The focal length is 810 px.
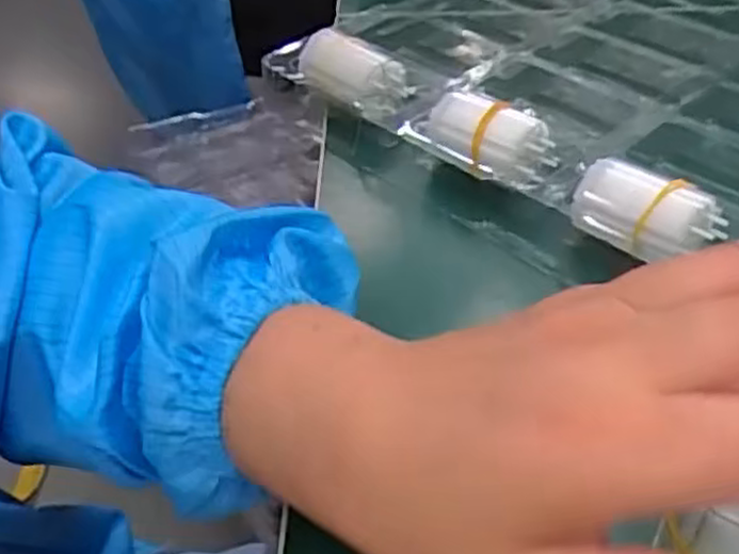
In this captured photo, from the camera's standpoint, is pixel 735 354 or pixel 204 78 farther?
pixel 204 78

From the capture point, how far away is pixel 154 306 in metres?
0.25

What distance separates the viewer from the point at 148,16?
133.5 cm

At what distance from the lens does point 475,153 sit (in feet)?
1.35

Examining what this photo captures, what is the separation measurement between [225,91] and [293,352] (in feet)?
4.06

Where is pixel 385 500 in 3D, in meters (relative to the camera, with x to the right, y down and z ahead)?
(0.004, 0.054, 0.197)

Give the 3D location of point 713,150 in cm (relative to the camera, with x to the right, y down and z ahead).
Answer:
(18.9, -6.9, 43.4)

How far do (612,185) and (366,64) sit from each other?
165 mm

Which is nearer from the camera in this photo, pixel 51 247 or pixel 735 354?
pixel 735 354

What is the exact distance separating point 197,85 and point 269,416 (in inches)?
51.21

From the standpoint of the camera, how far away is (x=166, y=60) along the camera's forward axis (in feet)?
4.68

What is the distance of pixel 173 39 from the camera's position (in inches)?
52.75

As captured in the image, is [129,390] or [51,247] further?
[51,247]

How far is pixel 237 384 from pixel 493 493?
0.292 ft

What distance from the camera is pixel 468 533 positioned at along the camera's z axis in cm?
18.6

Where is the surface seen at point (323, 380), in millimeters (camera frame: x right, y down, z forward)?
(-13, 29, 225)

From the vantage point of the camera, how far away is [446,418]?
0.19 m

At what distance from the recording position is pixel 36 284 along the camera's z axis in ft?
0.96

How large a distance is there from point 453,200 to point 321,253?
0.13 metres

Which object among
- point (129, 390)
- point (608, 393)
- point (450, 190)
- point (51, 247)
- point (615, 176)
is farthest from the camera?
point (450, 190)

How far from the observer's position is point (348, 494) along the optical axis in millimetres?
205

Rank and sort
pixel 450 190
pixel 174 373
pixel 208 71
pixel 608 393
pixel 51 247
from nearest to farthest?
pixel 608 393 < pixel 174 373 < pixel 51 247 < pixel 450 190 < pixel 208 71

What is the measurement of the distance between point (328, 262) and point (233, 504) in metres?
0.09
